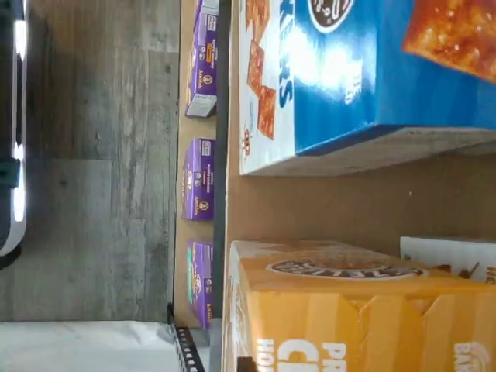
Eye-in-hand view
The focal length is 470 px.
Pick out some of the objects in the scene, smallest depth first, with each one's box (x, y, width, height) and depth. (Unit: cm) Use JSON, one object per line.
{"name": "blue cracker box", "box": [239, 0, 257, 175], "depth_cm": 17.6}
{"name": "white box", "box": [401, 237, 95, 47], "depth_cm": 27.8}
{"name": "purple snack box", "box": [181, 138, 34, 83], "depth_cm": 78.7}
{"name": "purple snack box", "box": [186, 13, 32, 105], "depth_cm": 80.1}
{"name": "purple snack box", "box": [188, 240, 25, 89], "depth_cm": 80.6}

